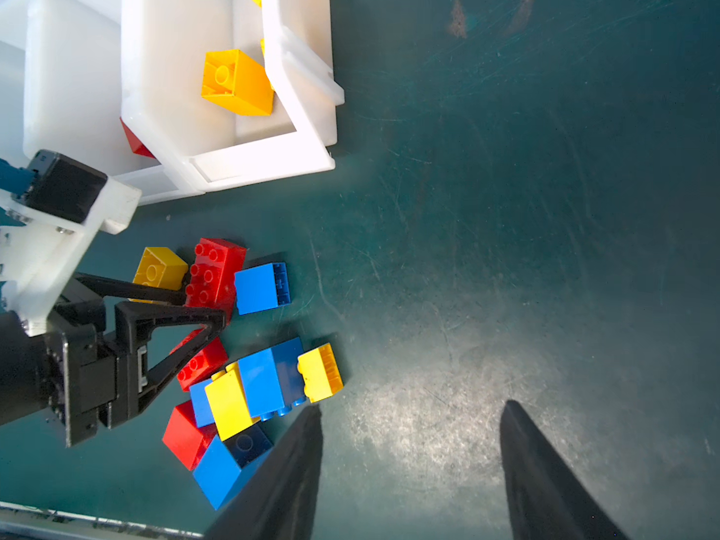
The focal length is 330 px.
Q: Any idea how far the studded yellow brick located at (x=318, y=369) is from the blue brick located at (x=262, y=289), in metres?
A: approximately 0.073 meters
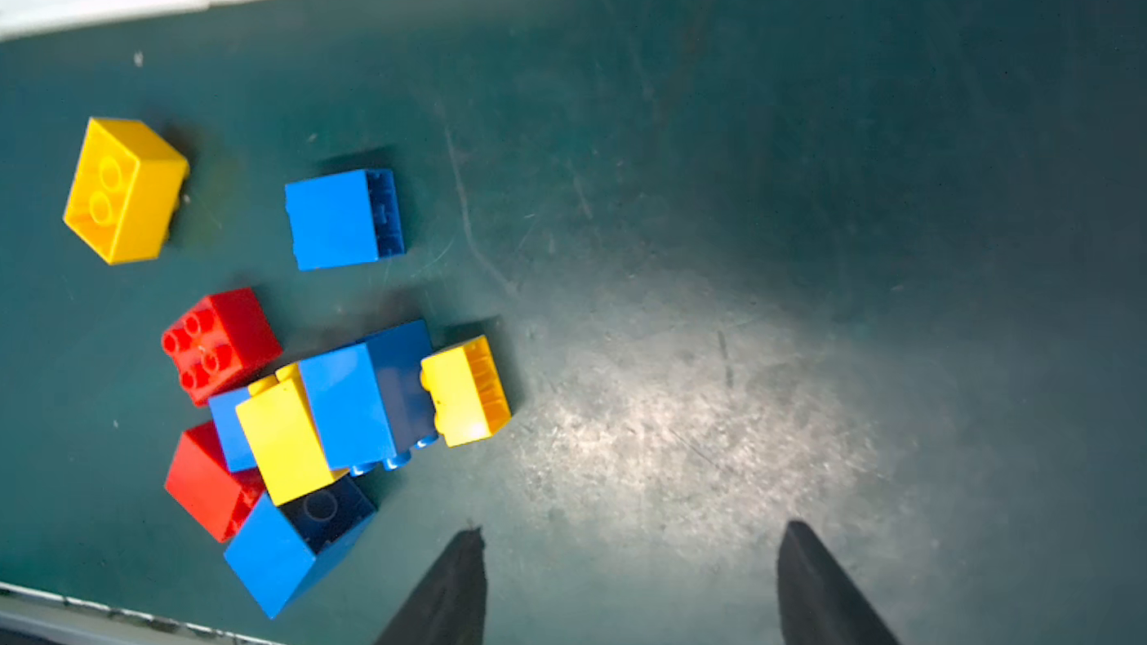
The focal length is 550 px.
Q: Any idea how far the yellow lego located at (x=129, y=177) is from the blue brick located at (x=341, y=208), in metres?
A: approximately 0.104 meters
